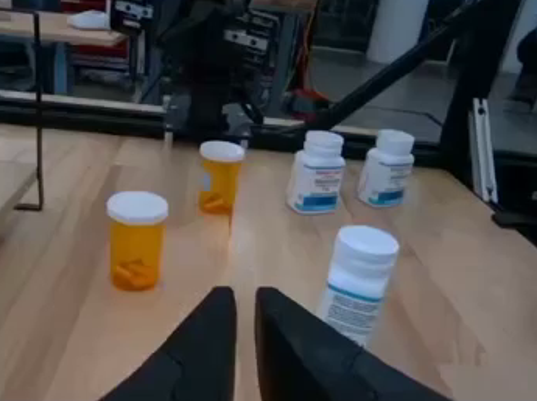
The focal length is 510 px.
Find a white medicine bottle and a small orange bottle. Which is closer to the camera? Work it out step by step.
White medicine bottle: at (385, 174), depth ≈ 57.2 cm
Small orange bottle: at (136, 207), depth ≈ 37.1 cm
Compare the depths: 37.1 < 57.2
Closer to the camera: small orange bottle
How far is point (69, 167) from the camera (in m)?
0.601
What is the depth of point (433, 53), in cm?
67.2
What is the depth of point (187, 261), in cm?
44.0
